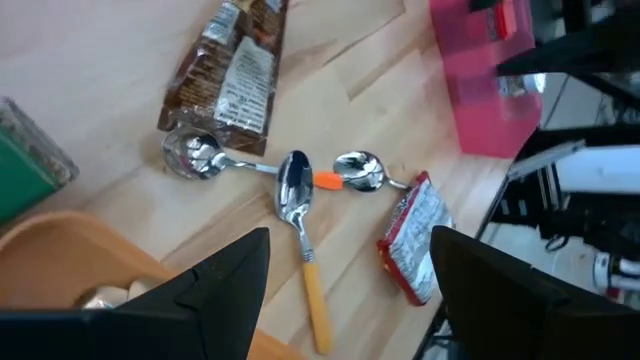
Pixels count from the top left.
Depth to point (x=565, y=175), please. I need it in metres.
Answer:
4.118
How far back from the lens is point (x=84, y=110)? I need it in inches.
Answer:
7.1
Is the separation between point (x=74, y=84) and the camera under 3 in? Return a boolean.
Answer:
false
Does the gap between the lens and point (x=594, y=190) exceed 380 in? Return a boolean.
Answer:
false
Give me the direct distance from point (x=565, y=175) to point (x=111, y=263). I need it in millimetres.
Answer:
5093
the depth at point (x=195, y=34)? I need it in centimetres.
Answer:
22.1
